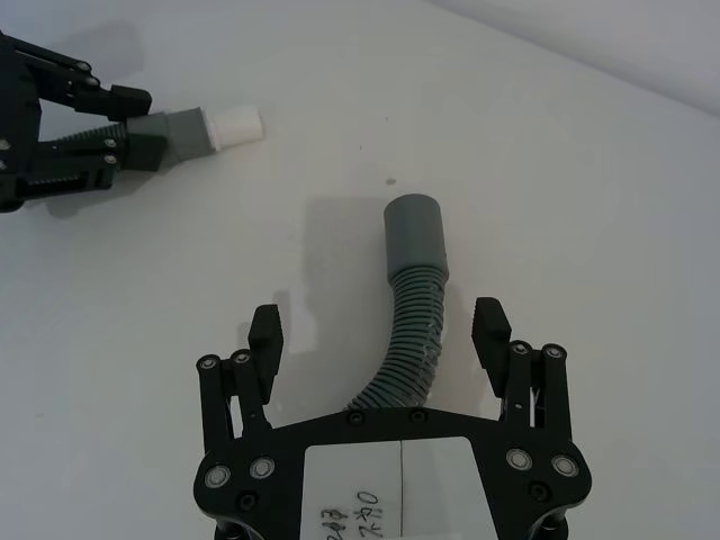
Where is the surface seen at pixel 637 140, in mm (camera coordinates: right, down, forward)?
(140, -66, 223)

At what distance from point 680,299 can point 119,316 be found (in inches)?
9.36

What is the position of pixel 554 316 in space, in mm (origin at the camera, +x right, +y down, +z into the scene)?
(80, 20, 183)

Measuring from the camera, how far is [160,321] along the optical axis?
183mm

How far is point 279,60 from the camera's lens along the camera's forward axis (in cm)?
24.9

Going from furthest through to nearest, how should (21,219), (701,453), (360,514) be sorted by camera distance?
(21,219), (701,453), (360,514)

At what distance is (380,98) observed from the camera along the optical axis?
0.235 metres

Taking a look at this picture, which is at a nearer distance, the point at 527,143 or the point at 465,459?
the point at 465,459

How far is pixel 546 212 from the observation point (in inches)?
8.07

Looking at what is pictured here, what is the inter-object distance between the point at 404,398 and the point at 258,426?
50 millimetres

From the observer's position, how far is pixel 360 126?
0.227m

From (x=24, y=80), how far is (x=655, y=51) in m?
0.314

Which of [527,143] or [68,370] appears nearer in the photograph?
[68,370]

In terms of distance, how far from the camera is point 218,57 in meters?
0.250

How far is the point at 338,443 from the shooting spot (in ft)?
0.359

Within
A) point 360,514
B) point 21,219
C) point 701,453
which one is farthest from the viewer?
point 21,219

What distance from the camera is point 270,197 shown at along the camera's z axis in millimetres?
209

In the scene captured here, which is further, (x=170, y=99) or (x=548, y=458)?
(x=170, y=99)

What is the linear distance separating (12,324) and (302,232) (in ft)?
0.414

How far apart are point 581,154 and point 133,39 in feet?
0.846

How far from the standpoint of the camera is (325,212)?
0.672 feet

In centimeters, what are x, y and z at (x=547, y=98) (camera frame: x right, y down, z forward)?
(9.9, -9.2, 23.5)

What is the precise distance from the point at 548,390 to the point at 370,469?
0.067m
